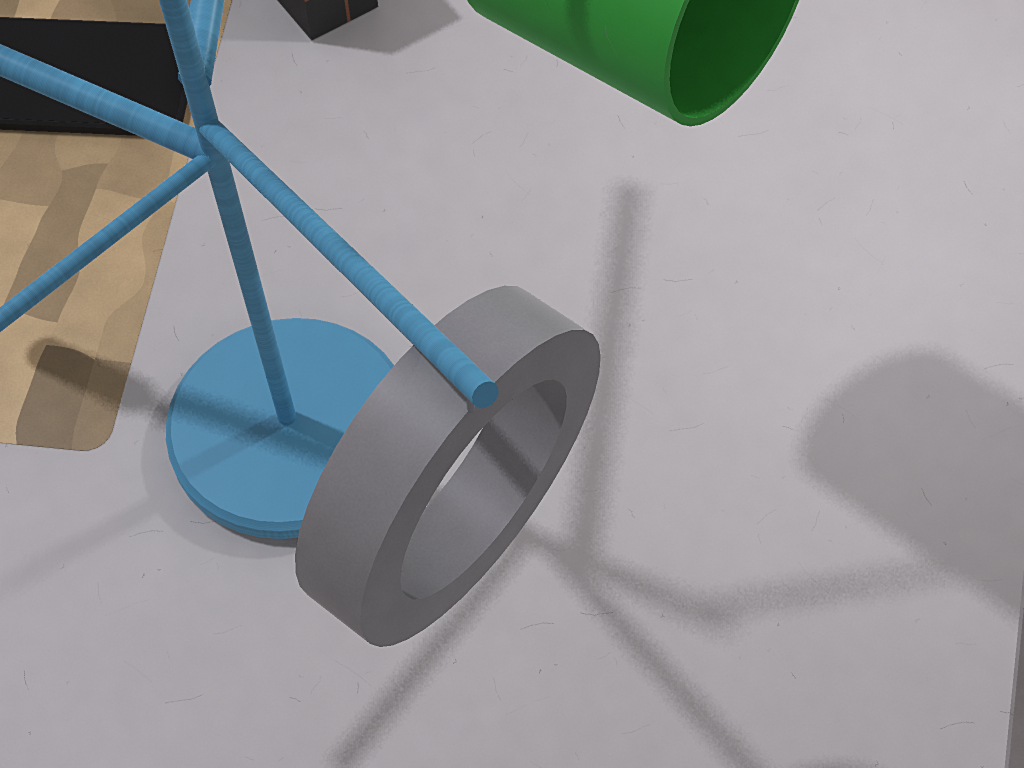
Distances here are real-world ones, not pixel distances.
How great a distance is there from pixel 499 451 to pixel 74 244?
0.367 m

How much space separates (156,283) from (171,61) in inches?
5.37

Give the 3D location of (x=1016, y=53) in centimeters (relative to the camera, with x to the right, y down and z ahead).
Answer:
(27.0, -17.7, 83.3)

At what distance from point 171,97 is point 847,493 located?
39.9cm

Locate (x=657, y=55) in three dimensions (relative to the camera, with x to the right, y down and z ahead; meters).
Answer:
(0.045, -0.101, 0.477)

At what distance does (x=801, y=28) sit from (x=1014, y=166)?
13.8 cm

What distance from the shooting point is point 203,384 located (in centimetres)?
71.7

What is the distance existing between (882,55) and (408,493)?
0.529 meters

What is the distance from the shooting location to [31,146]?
2.646 feet

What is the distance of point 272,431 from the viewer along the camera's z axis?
70.4cm

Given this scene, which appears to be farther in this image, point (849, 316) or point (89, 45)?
point (89, 45)

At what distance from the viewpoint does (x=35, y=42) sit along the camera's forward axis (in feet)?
2.730

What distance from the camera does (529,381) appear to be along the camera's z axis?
42.7cm

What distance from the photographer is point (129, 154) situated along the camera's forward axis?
2.635 feet

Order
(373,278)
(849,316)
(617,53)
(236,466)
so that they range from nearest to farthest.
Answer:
(373,278)
(617,53)
(236,466)
(849,316)

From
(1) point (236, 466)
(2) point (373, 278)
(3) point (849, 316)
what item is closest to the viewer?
(2) point (373, 278)

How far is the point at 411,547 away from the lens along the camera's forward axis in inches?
18.84

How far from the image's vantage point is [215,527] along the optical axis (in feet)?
2.281

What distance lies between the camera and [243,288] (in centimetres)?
61.2

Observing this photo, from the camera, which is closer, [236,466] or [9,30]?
[236,466]

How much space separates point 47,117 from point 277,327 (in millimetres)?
186

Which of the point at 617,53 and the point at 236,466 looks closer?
the point at 617,53

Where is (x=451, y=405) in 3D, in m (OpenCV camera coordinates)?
(-0.016, 0.006, 0.402)
